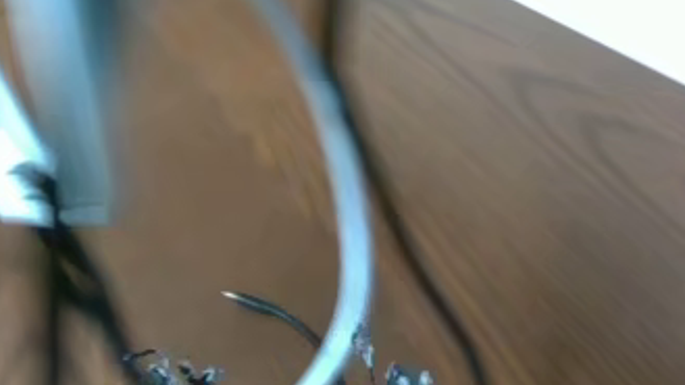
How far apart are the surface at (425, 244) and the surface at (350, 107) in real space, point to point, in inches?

Just about 7.4 in.

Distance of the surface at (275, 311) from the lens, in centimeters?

Roughly 44.5 cm from the viewpoint.

